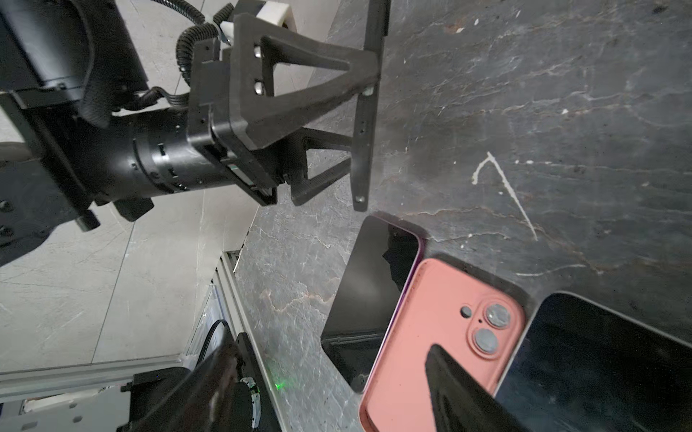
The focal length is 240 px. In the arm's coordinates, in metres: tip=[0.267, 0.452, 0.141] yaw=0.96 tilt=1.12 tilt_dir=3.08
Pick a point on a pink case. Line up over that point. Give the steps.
Pink case: at (422, 337)
Where the gripper would land: (454, 341)
Offset right in the picture ~ -0.025 m
Offset up in the picture ~ 0.002 m
Picture right, in the arm's axes = (cos(yaw), sin(yaw)) = (cos(0.96), sin(0.96)) = (0.574, 0.819)
Picture up, in the arm's axes = (-sin(yaw), cos(yaw)) = (-0.819, 0.574)
Move = offset right * picture right + offset up * picture up = -0.025 * (0.574, 0.819) + 0.002 * (-0.819, 0.574) = (-0.016, -0.019) m
Goal = tip + move = (0.267, 0.452) + (-0.016, -0.019) = (0.251, 0.433) m
Distance to move = sqrt((-0.016)**2 + (-0.019)**2) = 0.025 m
Lined up to begin with (within 0.02 m)? 0.025 >= 0.02, so no
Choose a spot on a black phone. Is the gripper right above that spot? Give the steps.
Black phone: at (370, 285)
Where the gripper would land: (454, 341)
Offset right in the picture ~ -0.071 m
Offset up in the picture ~ 0.044 m
Picture right, in the arm's axes = (cos(yaw), sin(yaw)) = (cos(0.96), sin(0.96)) = (0.574, 0.819)
Picture up, in the arm's axes = (-sin(yaw), cos(yaw)) = (-0.819, 0.574)
Move = offset right * picture right + offset up * picture up = -0.071 * (0.574, 0.819) + 0.044 * (-0.819, 0.574) = (-0.077, -0.033) m
Goal = tip + move = (0.267, 0.452) + (-0.077, -0.033) = (0.190, 0.419) m
Distance to move = sqrt((-0.077)**2 + (-0.033)**2) = 0.084 m
Lined up (within 0.02 m)? 0.084 >= 0.02, so no
